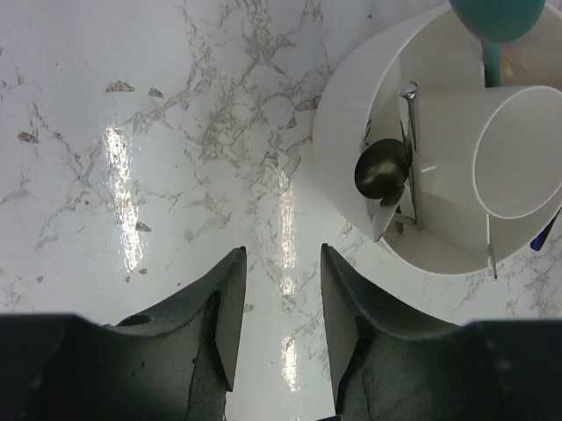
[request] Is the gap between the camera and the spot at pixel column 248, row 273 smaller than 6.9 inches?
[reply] no
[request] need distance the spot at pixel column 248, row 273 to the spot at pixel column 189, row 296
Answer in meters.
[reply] 0.181 meters
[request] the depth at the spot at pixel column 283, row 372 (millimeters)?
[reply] 309 millimeters
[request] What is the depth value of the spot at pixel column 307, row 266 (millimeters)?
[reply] 284 millimeters
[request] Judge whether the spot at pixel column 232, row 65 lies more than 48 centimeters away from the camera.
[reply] no
